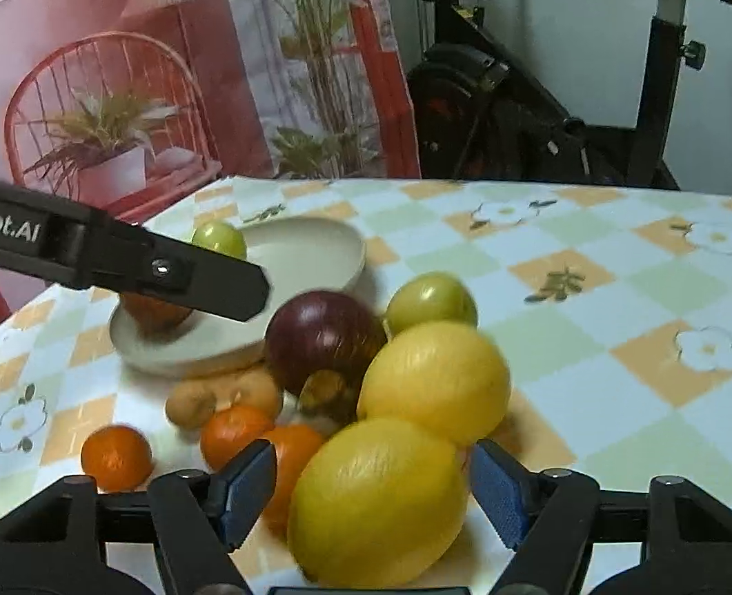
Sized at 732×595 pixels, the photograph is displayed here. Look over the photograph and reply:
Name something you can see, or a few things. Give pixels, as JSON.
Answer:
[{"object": "oranges", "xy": [236, 434]}]

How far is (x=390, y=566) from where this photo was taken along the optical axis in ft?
0.47

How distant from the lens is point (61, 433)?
0.28 meters

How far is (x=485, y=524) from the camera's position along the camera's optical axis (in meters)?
0.18

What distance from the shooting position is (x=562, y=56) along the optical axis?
3.864 feet

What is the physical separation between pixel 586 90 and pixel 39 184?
1270 millimetres

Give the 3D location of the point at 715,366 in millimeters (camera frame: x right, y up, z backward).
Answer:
(174, -32, -211)

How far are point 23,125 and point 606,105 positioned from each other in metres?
1.30

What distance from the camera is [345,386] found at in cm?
22.5

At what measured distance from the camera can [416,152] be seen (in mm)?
1253

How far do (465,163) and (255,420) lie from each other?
115.3cm

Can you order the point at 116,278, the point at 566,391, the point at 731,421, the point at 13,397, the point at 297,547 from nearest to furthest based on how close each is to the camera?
the point at 116,278
the point at 297,547
the point at 731,421
the point at 566,391
the point at 13,397

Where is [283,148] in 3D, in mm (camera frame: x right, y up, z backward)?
(-177, 324, -1075)

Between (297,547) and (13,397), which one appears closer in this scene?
(297,547)

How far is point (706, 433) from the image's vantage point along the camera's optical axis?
0.594 feet

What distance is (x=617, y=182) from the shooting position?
942 millimetres

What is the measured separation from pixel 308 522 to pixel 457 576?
5.9 cm

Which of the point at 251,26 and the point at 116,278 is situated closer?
the point at 116,278
